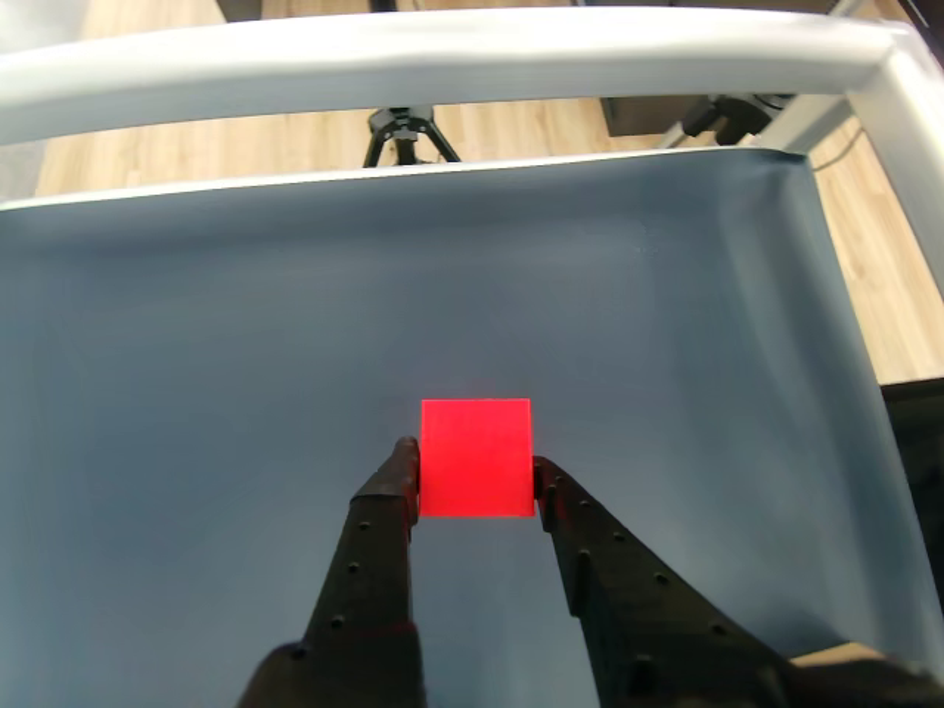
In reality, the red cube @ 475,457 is 0.036 m wide.
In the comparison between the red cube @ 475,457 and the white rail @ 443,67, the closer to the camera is the red cube.
